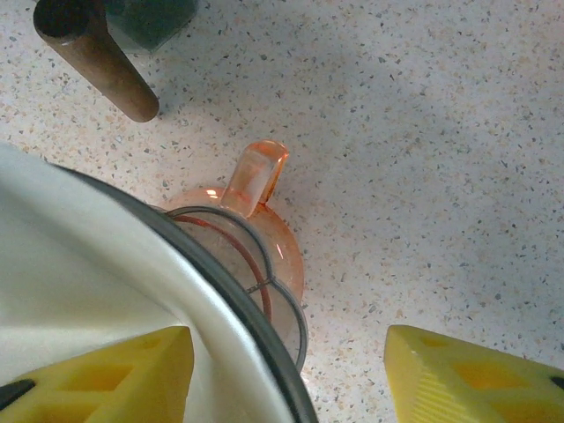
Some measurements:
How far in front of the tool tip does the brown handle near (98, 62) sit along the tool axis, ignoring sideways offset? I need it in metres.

approximately 0.077 m

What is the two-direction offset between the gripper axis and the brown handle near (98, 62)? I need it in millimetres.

74 mm to the left / 67 mm up

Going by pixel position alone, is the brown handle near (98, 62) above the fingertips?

yes

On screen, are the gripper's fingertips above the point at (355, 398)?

yes

